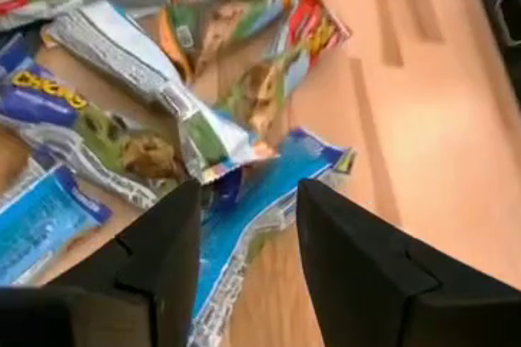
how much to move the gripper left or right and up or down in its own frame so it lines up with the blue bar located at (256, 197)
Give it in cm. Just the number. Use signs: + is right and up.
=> 1.1, -4.6
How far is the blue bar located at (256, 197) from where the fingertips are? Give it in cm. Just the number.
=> 9.9
